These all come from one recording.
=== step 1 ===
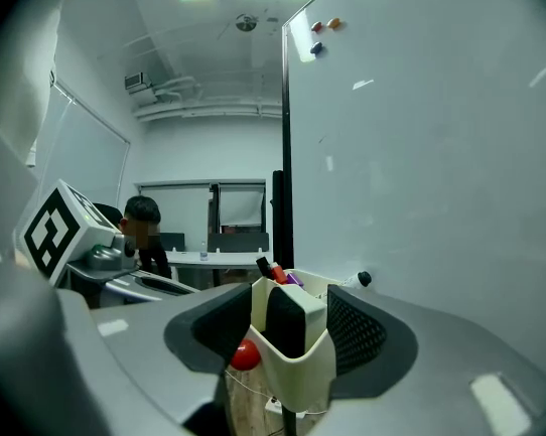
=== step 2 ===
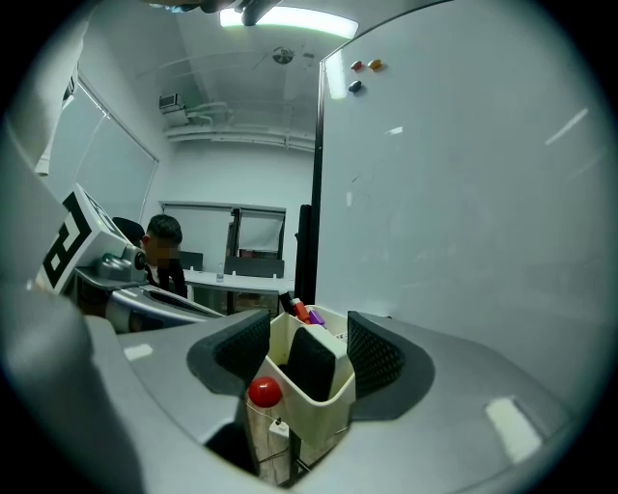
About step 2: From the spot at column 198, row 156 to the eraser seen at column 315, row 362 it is 9.9 feet.
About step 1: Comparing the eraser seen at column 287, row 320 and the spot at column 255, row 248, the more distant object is the spot at column 255, row 248.
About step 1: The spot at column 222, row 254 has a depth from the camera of 6.1 feet.
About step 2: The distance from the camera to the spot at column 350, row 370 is 0.3 feet.
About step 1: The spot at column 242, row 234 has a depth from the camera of 6.6 feet.
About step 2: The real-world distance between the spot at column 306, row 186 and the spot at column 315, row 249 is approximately 7.2 feet.
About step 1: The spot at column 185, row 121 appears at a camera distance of 7.0 feet.
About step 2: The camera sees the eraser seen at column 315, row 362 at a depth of 0.3 feet.
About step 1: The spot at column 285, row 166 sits 0.8 feet from the camera.
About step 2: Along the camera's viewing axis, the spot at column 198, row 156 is 6.2 feet out.
